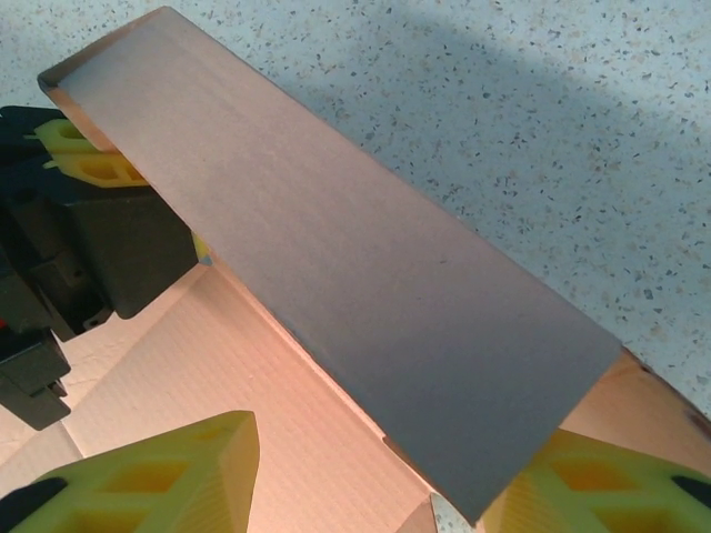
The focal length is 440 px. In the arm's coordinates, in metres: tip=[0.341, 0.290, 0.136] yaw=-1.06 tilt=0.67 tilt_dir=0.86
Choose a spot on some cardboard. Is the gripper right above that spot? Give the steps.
Cardboard: at (462, 355)
Where the gripper would land: (429, 383)
Error right in the image ≈ 0.022 m
Error up in the image ≈ 0.017 m
Image right, in the arm's axes = (cos(yaw), sin(yaw)) = (cos(-1.06), sin(-1.06)) = (0.489, -0.872)
Image up, in the arm's axes = (-sin(yaw), cos(yaw)) = (0.872, 0.489)
Move = error right × image right + error up × image up = 0.022 × (0.489, -0.872) + 0.017 × (0.872, 0.489) = (0.026, -0.011) m
Goal = tip + move = (0.341, 0.290) + (0.026, -0.011) = (0.367, 0.279) m
Distance to move = √(0.026² + (-0.011)²) = 0.028 m
Lined up (within 0.02 m)? 0.028 ≥ 0.02, so no
